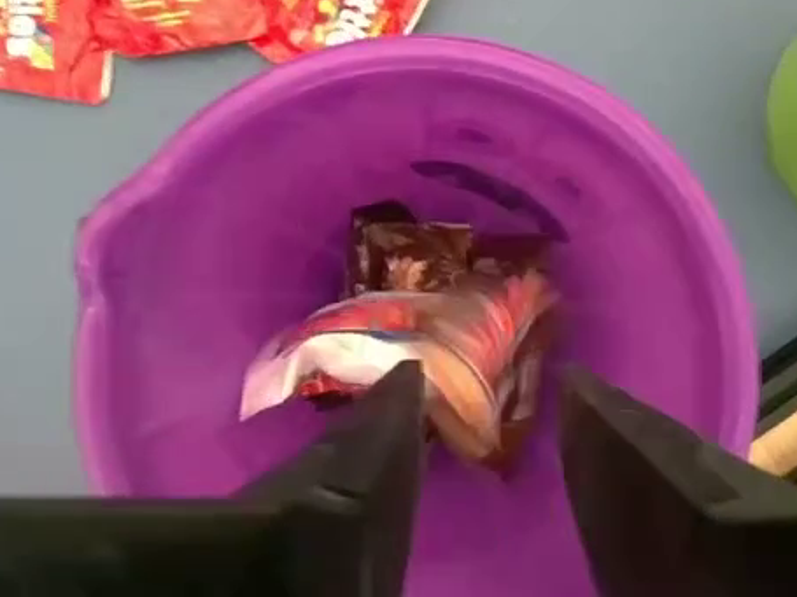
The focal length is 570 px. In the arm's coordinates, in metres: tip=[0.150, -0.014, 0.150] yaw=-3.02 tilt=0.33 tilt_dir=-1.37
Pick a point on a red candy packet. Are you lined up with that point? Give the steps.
Red candy packet: pixel (27, 48)
Where the gripper would land: (473, 313)
Error right in the picture ≈ -0.202 m
Error up in the picture ≈ 0.119 m
Picture right, in the arm's axes = (cos(yaw), sin(yaw)) = (cos(-3.02), sin(-3.02)) = (-0.993, -0.121)
Picture up, in the arm's axes = (-sin(yaw), cos(yaw)) = (0.121, -0.993)
Move = error right · picture right + error up · picture up = -0.202 · (-0.993, -0.121) + 0.119 · (0.121, -0.993) = (0.215, -0.094) m
Goal = tip + move = (0.150, -0.014) + (0.215, -0.094) = (0.365, -0.108) m
Length of the move = √(0.215² + (-0.094)²) = 0.235 m
Lined up (within 0.02 m)? 0.235 ≥ 0.02, so no
